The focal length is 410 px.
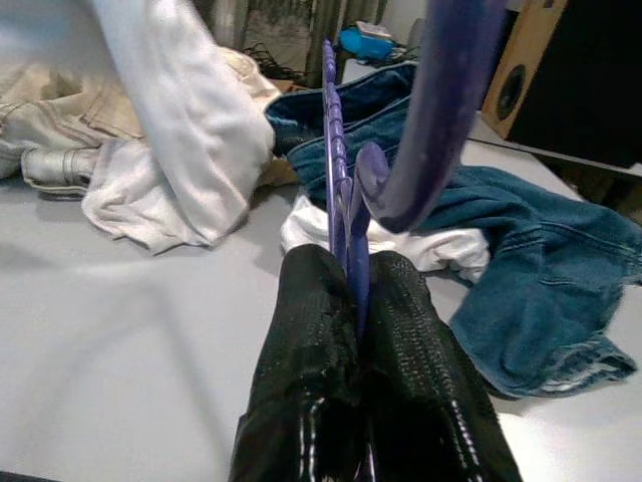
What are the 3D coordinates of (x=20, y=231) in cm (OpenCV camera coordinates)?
(-20.2, -0.6, 26.7)

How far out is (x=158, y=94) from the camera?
267mm

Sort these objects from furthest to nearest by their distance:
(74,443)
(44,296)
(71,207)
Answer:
(71,207), (44,296), (74,443)

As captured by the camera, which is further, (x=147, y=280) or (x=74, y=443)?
(x=147, y=280)

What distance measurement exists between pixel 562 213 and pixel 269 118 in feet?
0.913

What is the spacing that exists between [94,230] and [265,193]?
153 millimetres

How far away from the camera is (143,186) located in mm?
285

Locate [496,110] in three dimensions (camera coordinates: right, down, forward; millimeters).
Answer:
(379, -281, 878)

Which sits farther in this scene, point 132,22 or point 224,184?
point 224,184

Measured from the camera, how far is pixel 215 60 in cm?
29.1

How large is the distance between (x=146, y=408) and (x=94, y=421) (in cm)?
2.2

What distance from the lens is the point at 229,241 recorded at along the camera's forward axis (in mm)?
321

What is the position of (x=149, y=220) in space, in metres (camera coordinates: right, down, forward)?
(-0.125, -0.014, 0.291)

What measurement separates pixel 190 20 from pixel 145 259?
0.165m

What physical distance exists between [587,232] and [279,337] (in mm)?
380

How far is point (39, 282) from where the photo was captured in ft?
0.784

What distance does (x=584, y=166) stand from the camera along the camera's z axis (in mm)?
827

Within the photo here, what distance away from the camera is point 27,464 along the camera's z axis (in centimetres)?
16.8

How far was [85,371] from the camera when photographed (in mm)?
206

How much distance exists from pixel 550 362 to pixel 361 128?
0.212 metres

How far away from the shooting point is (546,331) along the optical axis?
0.260 m

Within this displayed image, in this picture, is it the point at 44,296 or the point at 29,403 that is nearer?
the point at 29,403

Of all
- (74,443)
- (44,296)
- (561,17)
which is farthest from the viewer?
(561,17)
